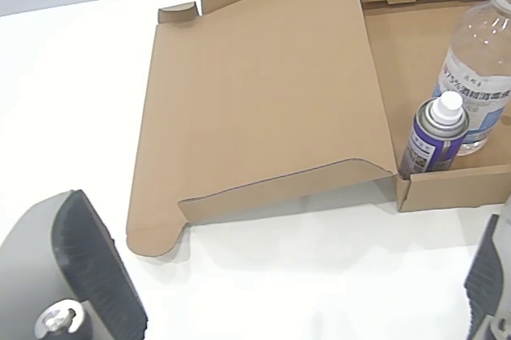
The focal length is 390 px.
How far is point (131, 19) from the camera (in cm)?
55.0
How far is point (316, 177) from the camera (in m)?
0.318
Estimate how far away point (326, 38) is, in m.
0.422
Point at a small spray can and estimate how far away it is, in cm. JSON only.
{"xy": [442, 121], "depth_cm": 30.3}
